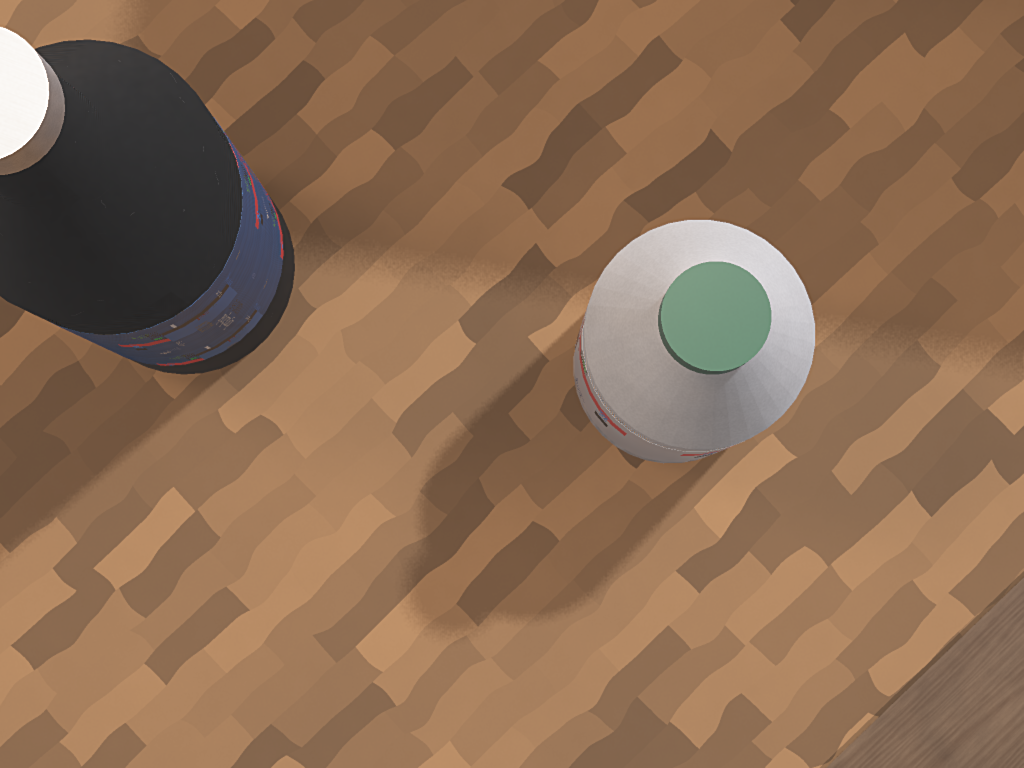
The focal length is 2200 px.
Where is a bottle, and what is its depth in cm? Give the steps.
Location: (692, 342)
Opposite edges: (587, 308), (805, 381)
Size in the image = sqrt((805 - 587)**2 + (381 - 308)**2) = 230 px
Actual size ~ 6.7 cm
Distance = focal length * actual size / size in the image = 2200 * 6.7 / 230 = 64.1 cm
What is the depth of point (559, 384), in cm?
76.8
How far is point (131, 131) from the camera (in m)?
0.55
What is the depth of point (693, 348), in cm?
59.5
